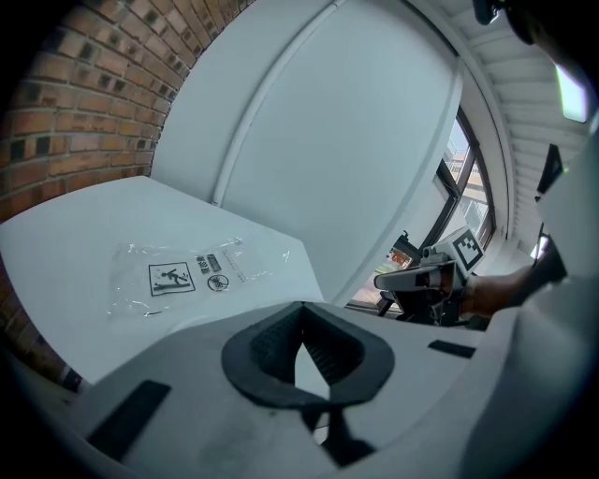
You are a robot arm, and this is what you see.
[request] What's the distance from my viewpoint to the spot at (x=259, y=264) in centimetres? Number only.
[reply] 36.4
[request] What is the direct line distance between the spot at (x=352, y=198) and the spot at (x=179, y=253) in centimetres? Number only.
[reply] 71.3
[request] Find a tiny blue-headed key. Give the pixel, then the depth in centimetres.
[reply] Tiny blue-headed key not found.
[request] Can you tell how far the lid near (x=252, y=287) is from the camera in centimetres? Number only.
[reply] Can't see any lid.
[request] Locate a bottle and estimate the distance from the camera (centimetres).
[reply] No bottle in this image.
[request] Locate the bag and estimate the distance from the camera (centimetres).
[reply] (x=182, y=276), 21.1 cm
